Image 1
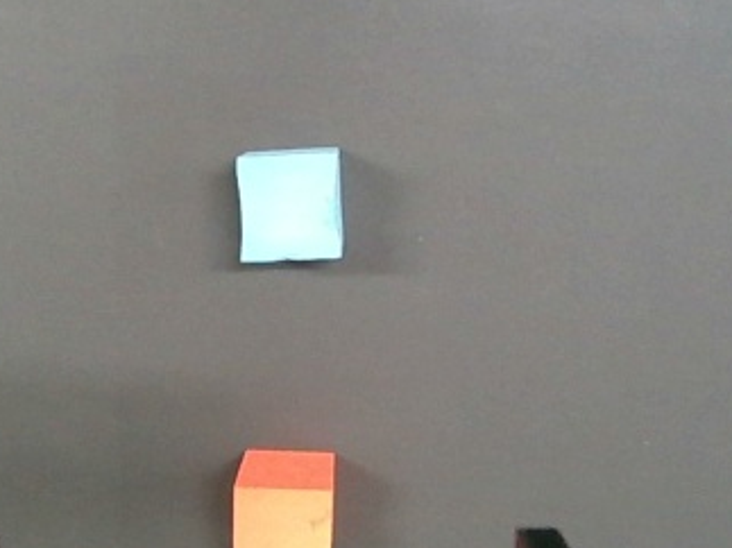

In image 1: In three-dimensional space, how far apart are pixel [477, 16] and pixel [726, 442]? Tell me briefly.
I get 32.3 cm.

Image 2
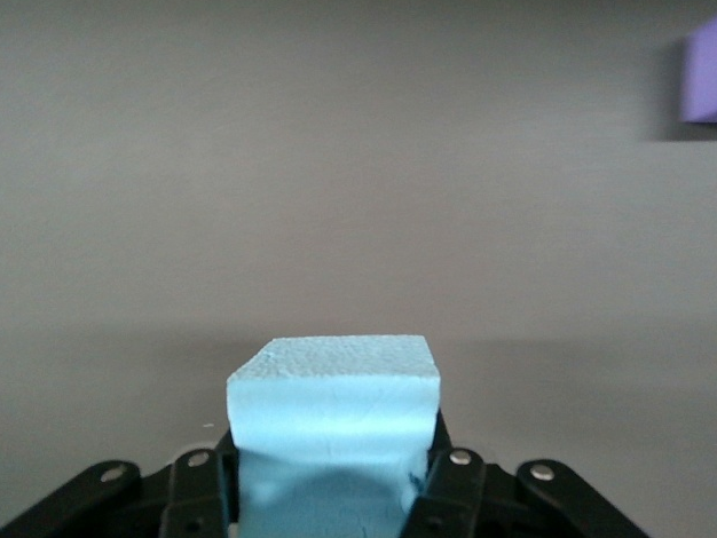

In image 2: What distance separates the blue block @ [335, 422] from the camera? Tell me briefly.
That's 11.7 cm.

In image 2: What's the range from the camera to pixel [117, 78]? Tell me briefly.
I'd estimate 33.5 cm.

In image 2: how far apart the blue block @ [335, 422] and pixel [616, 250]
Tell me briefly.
28.2 cm

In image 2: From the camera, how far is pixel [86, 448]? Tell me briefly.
It's 36.6 cm away.

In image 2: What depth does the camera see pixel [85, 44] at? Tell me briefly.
33.5 cm or so.

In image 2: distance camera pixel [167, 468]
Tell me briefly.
Pixel [167, 468] sits about 11.9 cm away.

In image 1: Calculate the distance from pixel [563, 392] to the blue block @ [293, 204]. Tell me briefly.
About 21.8 cm, straight-line.

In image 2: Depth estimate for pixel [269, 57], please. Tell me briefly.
32.4 cm or so.

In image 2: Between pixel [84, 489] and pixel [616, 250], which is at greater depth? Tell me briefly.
My answer is pixel [616, 250].

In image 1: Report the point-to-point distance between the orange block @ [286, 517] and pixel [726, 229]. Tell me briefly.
Looks like 33.2 cm.

